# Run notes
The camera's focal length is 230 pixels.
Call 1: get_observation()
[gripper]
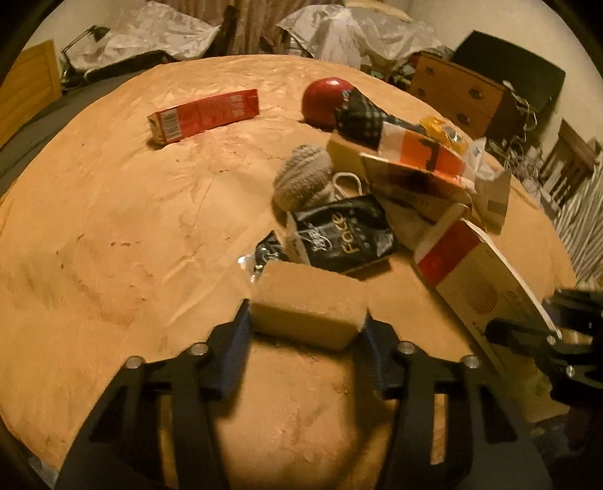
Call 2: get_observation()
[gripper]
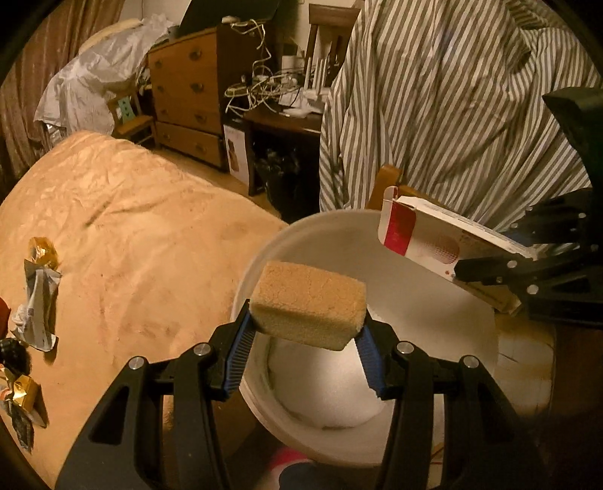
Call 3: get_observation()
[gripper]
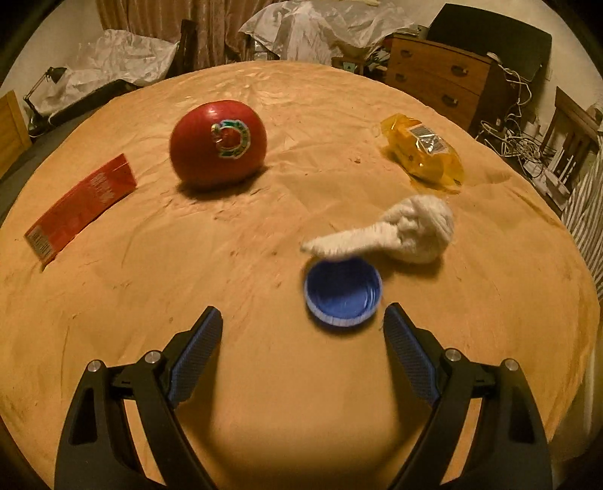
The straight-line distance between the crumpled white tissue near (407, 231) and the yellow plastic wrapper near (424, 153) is 10.9 cm.
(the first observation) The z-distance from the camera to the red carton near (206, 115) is 21.2 cm.
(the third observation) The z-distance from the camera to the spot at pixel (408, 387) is 9.5 cm.
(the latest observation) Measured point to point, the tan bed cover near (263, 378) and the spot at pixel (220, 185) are 13.6 cm apart.
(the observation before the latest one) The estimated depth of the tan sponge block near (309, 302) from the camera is 9.8 cm.
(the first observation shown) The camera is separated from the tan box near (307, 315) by 9.5 cm.
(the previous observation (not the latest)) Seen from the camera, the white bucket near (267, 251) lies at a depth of 19.8 cm.
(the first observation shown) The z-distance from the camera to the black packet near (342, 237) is 13.1 cm.
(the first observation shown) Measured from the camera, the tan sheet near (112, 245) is 12.2 cm away.
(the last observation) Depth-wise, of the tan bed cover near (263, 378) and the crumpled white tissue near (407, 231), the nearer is the tan bed cover.
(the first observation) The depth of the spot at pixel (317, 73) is 63.7 cm.
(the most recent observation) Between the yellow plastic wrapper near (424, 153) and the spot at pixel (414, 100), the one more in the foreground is the yellow plastic wrapper near (424, 153).
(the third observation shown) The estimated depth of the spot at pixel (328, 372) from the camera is 10.0 cm.
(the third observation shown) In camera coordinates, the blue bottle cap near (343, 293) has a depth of 12.2 cm.
